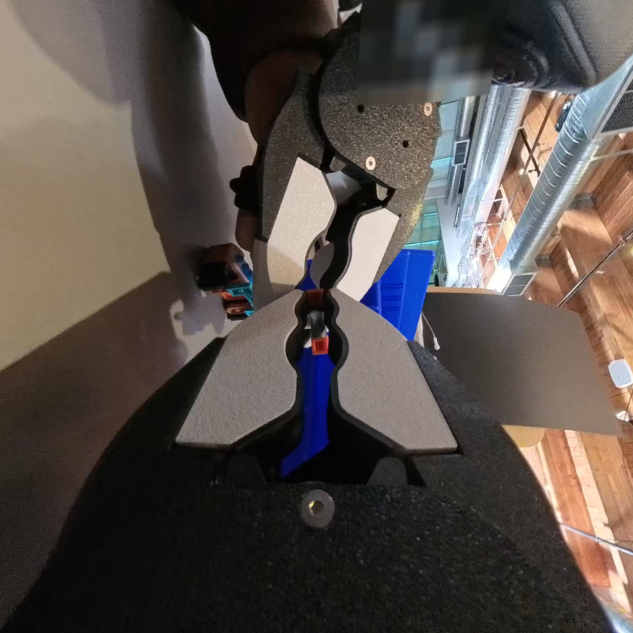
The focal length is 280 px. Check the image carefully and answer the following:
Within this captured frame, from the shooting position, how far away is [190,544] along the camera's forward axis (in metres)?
0.046

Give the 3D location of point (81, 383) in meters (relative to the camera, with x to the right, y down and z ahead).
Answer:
(-0.087, 0.025, 0.107)

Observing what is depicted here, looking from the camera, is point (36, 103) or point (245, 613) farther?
point (36, 103)

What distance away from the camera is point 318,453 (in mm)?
188

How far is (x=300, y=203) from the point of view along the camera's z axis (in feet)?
0.435

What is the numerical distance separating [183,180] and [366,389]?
16.3 centimetres

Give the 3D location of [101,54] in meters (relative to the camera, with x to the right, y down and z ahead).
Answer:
(-0.093, -0.114, 0.121)

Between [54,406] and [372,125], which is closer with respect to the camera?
[54,406]

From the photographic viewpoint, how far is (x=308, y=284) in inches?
10.23

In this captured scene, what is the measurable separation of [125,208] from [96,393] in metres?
0.081

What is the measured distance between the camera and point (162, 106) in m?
0.154

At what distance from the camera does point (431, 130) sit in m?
0.144

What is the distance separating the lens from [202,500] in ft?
0.169

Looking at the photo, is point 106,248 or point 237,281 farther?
point 237,281

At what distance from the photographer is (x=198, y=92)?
0.607 feet

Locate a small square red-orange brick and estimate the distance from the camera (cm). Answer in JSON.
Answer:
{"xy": [315, 296], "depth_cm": 13.3}

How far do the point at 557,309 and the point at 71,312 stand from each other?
0.892 metres

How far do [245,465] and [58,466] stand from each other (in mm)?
85
